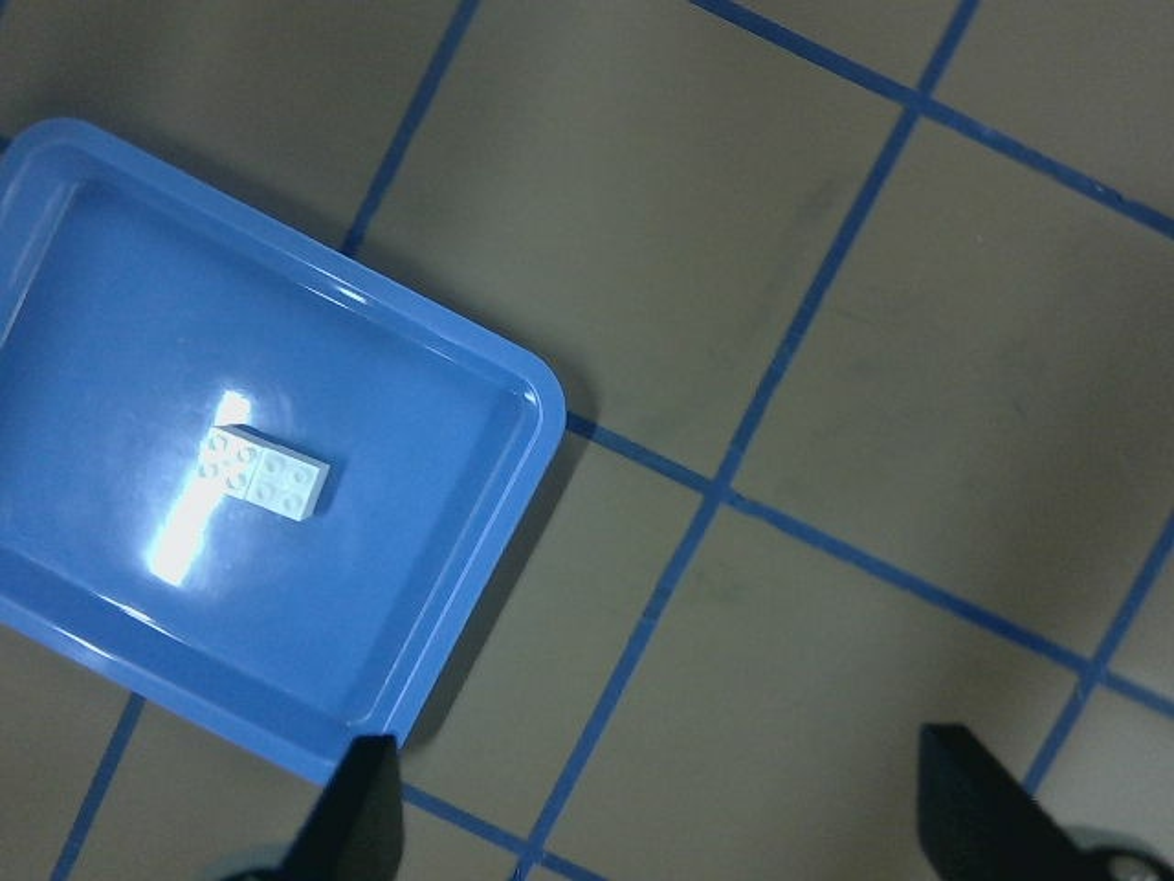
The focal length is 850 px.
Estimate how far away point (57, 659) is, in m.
0.498
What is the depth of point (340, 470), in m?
0.485
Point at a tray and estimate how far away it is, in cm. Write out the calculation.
Pixel: (169, 316)
Endpoints: (90, 667), (311, 240)
Apparent size = √((311 − 90)² + (667 − 240)²) = 481 px
True size ≈ 26.5 cm
Depth = focal length × true size / apparent size = 850 × 26.5 / 481 = 46.8 cm
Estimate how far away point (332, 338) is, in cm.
47.8
